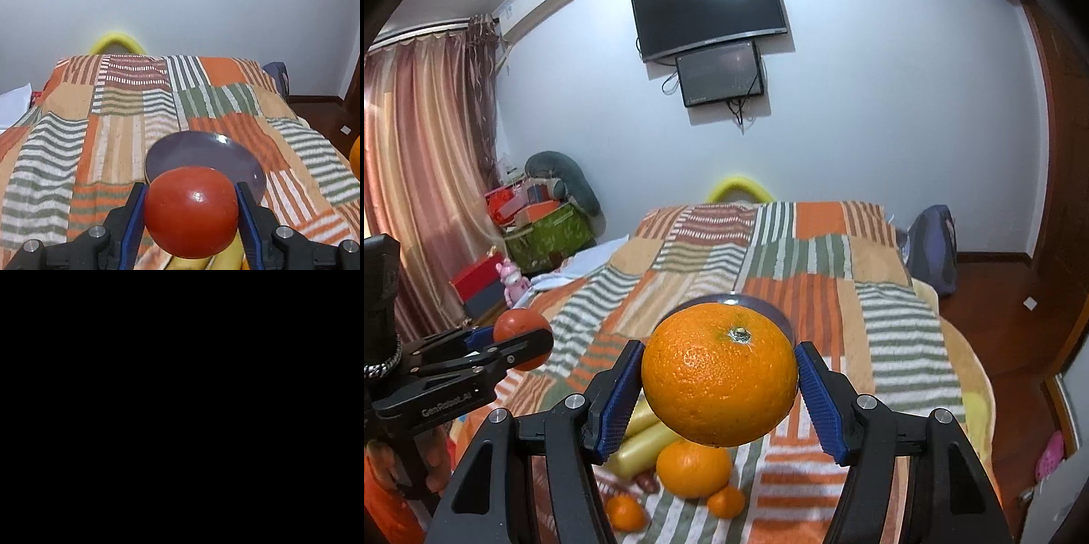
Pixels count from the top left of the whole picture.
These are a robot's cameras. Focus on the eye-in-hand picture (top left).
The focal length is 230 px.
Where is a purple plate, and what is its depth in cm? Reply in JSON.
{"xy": [229, 158], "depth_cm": 39.9}
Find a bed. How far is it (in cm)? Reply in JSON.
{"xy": [50, 150], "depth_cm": 33.7}
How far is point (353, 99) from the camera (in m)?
1.832
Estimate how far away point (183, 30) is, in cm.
134.1
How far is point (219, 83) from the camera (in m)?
0.613
